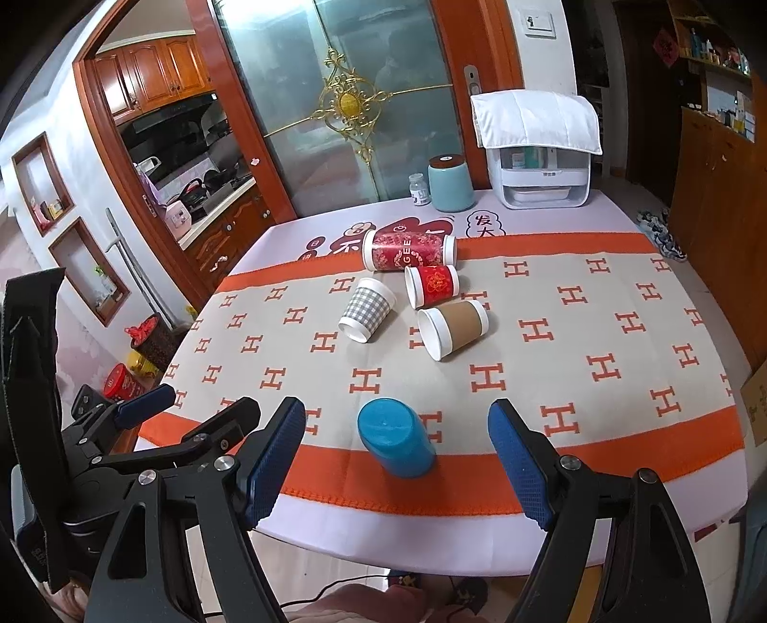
What's the biggest dimension of the brown cup @ x=448, y=327? Reply in plain English.
=> I'd guess 4.0 inches.
Is the brown cup @ x=448, y=327 more than 2 inches in width? True or false?
=> true
Looking at this photo, what's the depth of the blue plastic cup @ x=389, y=427? Reply in plain English.
=> That's 10.4 inches.
The teal jar @ x=451, y=187 is how far from the white appliance @ x=539, y=139? Reply in plain English.
=> approx 9.9 inches
